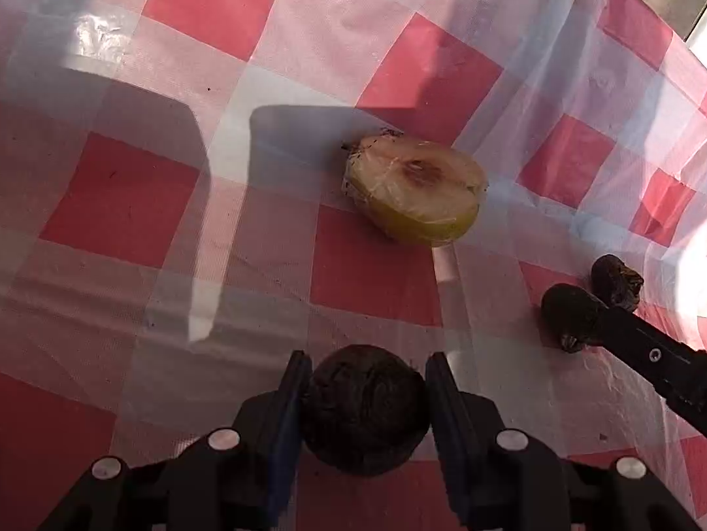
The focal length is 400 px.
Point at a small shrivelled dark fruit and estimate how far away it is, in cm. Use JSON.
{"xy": [363, 410], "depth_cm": 9.9}
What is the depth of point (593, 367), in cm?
18.4
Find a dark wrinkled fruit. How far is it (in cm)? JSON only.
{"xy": [570, 310], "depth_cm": 17.0}
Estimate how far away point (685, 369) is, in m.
0.10
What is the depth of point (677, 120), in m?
0.20
